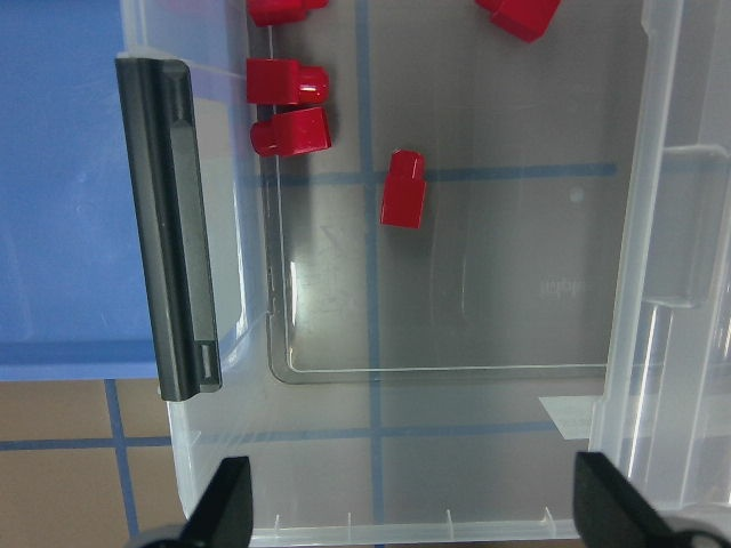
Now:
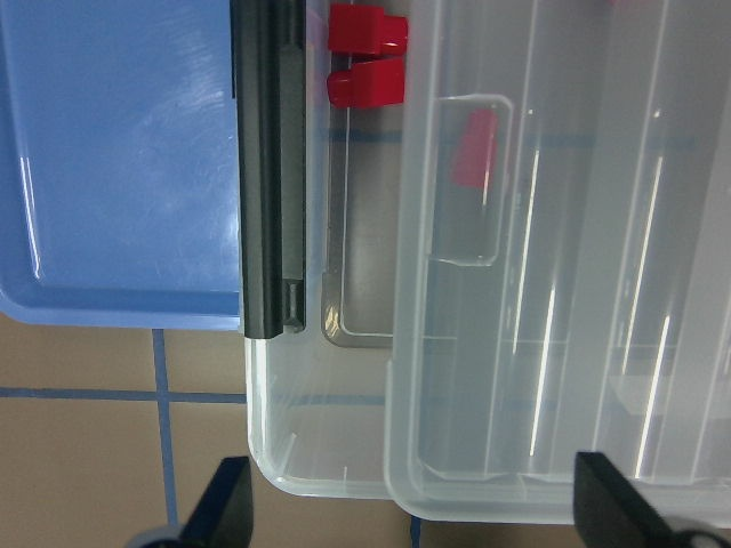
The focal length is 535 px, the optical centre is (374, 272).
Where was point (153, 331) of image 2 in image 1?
[105, 381]
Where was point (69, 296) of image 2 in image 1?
[18, 351]
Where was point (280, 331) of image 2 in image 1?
[197, 391]
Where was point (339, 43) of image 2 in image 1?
[258, 96]
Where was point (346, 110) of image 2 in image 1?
[275, 157]
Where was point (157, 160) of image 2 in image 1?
[94, 215]
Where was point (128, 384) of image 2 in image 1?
[84, 432]
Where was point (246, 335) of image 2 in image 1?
[163, 398]
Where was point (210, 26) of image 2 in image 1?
hidden
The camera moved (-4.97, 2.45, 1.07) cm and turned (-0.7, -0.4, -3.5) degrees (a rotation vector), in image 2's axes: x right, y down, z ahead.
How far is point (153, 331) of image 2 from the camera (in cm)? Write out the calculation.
Same point in image 1: (105, 381)
Lens distortion: small
With the camera's turn undone = (105, 381) rotated by (0.7, 0.4, 3.5) degrees = (104, 357)
Shift in x = 104 − 153 = -49 px
Pixels from centre = 104 − 374 = -270 px
Depth = (focal length × move right − pixels from centre × move ahead) / shift = (535 × (-4.97) − (-270) × 1.07) / (-49) = (-2658.95 − (-288.9)) / (-49) = -2370.05 / (-49) = 48.4 cm
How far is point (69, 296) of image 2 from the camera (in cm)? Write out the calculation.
Same point in image 1: (18, 351)
Lens distortion: small
With the camera's turn undone = (18, 351) rotated by (0.7, 0.4, 3.5) degrees = (20, 322)
Shift in x = 20 − 69 = -49 px
Pixels from centre = 20 − 374 = -354 px
Depth = (focal length × move right − pixels from centre × move ahead) / shift = (535 × (-4.97) − (-354) × 1.07) / (-49) = (-2658.95 − (-378.78)) / (-49) = -2280.17 / (-49) = 46.5 cm
